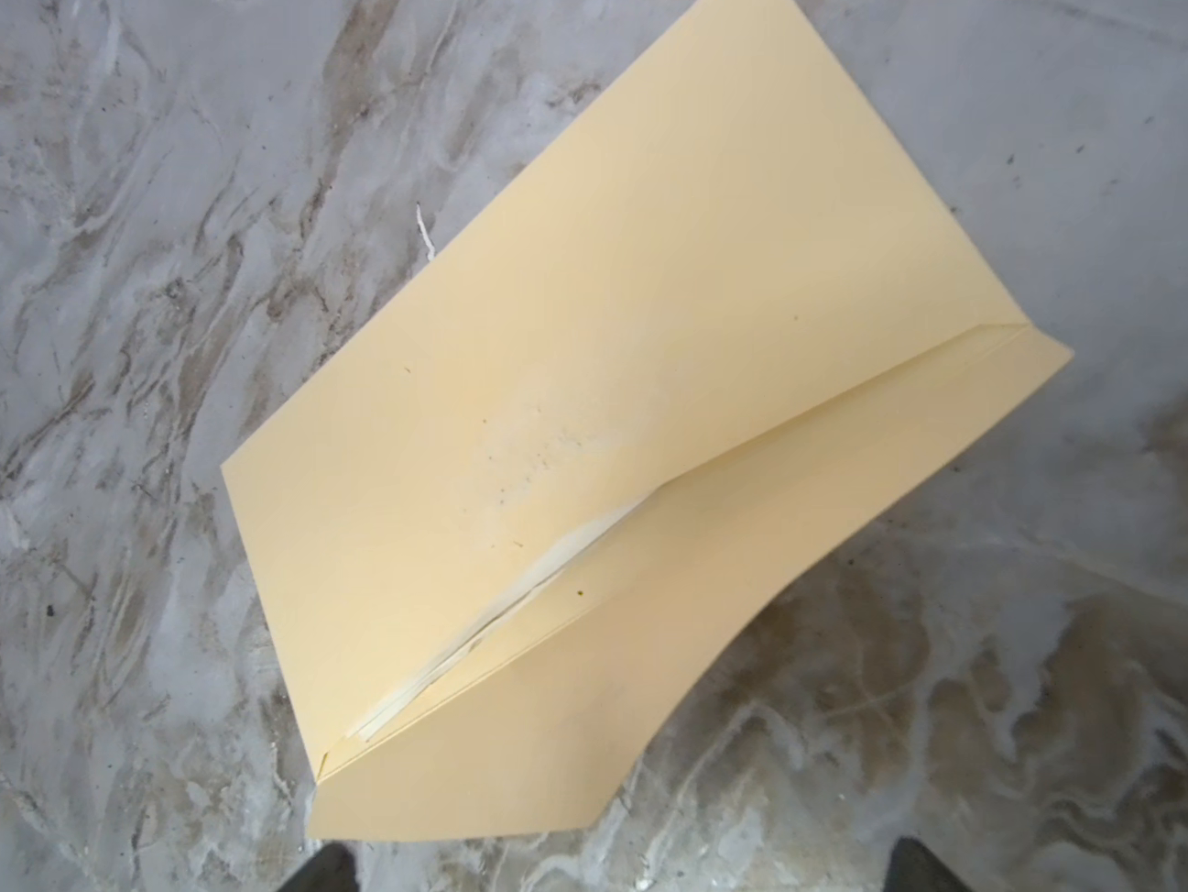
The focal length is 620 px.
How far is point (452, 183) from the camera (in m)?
0.184
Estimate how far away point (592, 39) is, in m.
0.167
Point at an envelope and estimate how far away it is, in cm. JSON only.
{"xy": [717, 334], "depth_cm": 14.8}
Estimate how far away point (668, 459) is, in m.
0.151
